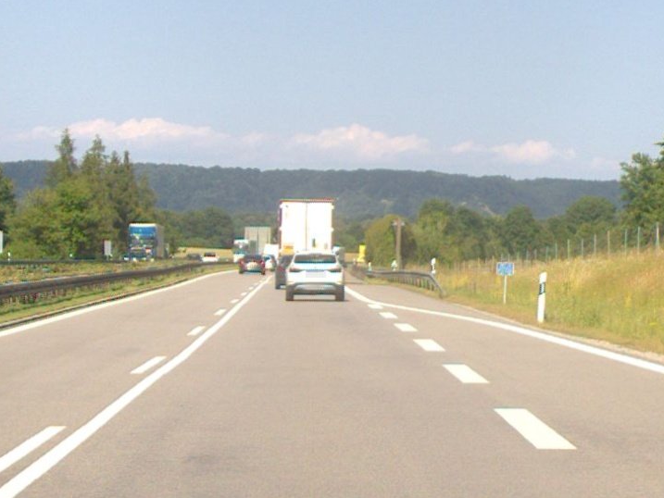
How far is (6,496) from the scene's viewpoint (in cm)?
1912

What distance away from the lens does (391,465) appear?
72.3ft

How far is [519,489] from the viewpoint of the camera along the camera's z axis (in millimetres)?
19880

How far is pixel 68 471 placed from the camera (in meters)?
21.0

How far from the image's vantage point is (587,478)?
2084cm

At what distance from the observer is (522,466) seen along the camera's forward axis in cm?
2192

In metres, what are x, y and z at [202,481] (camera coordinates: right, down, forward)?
(-0.82, 1.48, 20.22)

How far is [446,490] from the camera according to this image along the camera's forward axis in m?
19.4

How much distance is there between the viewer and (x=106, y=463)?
2202 centimetres

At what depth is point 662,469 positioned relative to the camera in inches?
849
